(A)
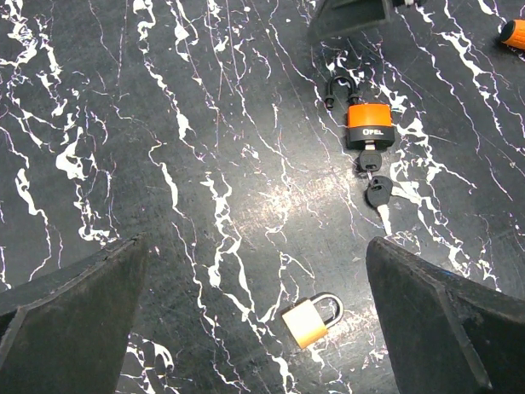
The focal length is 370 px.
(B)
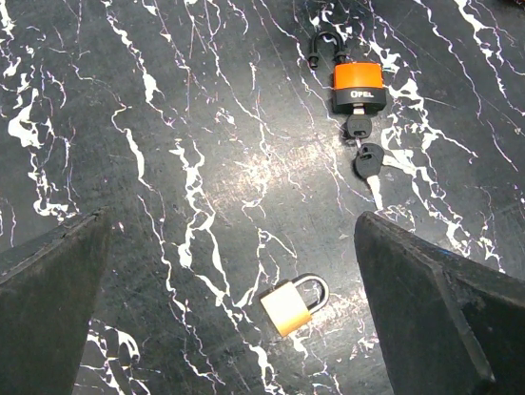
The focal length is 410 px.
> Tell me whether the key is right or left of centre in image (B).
right
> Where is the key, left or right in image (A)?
right
